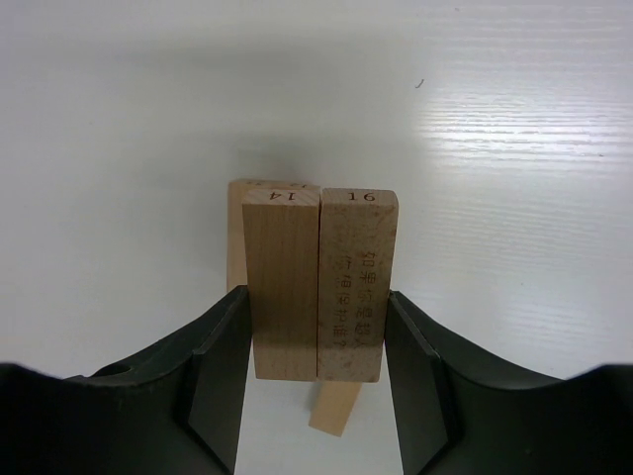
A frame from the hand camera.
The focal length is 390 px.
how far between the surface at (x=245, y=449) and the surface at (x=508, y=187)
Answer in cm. approx 27.3 cm
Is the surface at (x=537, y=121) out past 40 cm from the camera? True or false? false
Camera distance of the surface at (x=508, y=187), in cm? Around 21.6 cm.
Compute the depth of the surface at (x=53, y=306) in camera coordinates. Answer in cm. Around 29.7 cm.
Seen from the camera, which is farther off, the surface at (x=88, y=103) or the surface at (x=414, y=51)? The surface at (x=88, y=103) is further.
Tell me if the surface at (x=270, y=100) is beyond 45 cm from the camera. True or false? false
